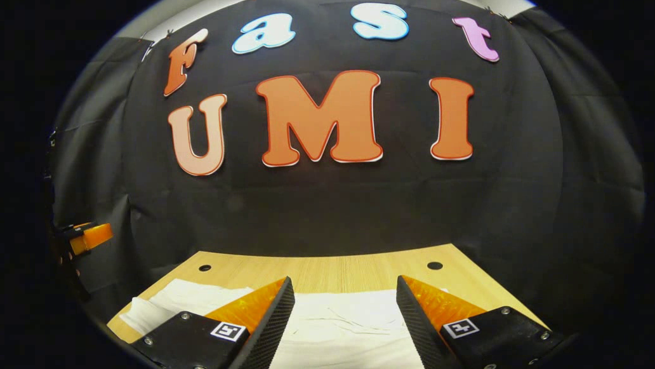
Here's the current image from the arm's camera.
The picture puts the cloth at (340, 339) at a depth of 299 millimetres.
Judging by eye, the surface at (352, 53) is 489 millimetres from the camera.
Between the surface at (485, 202) and the surface at (492, 284), the one that lies farther from the camera is the surface at (485, 202).
